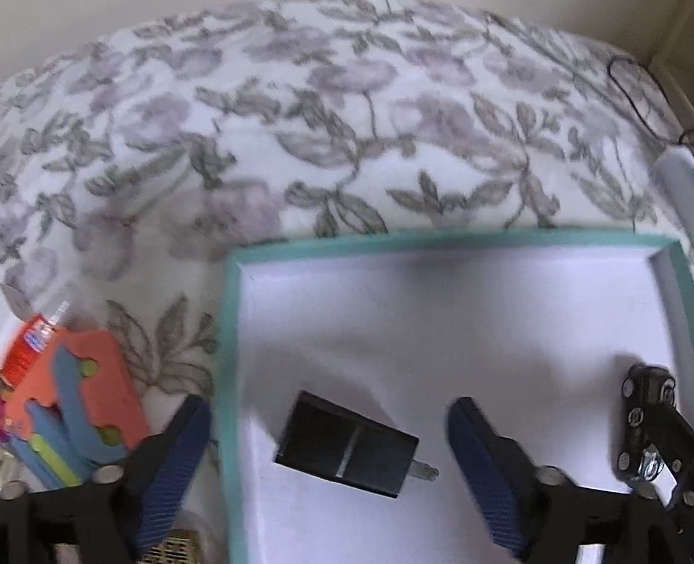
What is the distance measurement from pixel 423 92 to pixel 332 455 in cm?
24.4

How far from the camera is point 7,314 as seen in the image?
15.4cm

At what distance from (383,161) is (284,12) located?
0.219 meters

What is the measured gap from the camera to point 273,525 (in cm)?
14.5

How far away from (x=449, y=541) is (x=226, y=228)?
20.5cm

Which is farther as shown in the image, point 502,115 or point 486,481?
point 502,115

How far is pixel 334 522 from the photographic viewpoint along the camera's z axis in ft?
0.480

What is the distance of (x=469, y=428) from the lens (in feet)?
0.312

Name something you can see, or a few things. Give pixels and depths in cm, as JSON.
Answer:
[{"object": "floral-print cloth", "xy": [319, 116], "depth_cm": 23.2}]

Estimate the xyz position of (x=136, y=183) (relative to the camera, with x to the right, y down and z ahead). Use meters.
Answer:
(-0.140, -0.068, 0.213)

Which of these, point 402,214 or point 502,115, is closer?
point 402,214

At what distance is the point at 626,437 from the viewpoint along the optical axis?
15.2cm

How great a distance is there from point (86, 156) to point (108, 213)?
72 mm

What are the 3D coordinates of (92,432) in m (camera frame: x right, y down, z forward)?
(-0.118, 0.069, 0.132)

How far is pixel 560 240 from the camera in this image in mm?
179

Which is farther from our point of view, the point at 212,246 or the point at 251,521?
the point at 212,246

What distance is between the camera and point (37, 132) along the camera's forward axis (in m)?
0.243

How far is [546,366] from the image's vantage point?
6.87 inches
